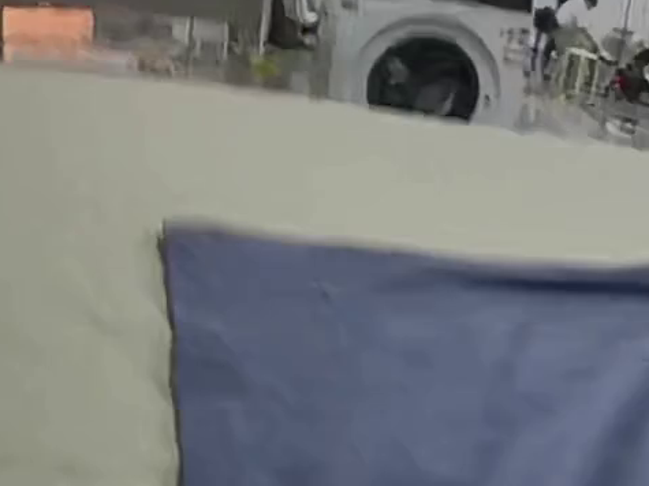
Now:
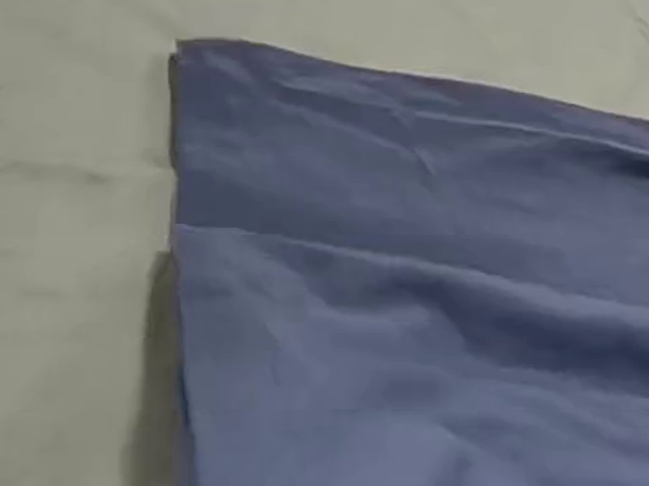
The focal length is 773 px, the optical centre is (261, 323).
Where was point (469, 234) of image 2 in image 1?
out of view
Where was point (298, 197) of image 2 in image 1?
[200, 478]
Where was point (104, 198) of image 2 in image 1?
[22, 479]
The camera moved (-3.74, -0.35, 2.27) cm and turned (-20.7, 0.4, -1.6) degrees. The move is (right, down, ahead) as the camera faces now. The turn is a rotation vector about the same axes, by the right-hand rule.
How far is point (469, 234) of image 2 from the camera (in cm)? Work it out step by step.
Match in image 1: out of view, so can't triangulate
Estimated depth ≈ 26.2 cm
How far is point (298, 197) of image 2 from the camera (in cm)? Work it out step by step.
Match in image 1: (200, 478)
Lens distortion: small
Corrected for the turn = (200, 478) rotated by (20.7, -0.4, 1.6) degrees = (195, 194)
Parallax in x = 195 - 298 = -103 px
Pixels from centre = 195 - 261 = -66 px
Depth = (focal length * move right - pixels from centre * move ahead) / parallax = (773 * (-3.74) - (-66) * 2.27) / (-103) = (-2891.02 - (-149.82)) / (-103) = -2741.2 / (-103) = 26.6 cm
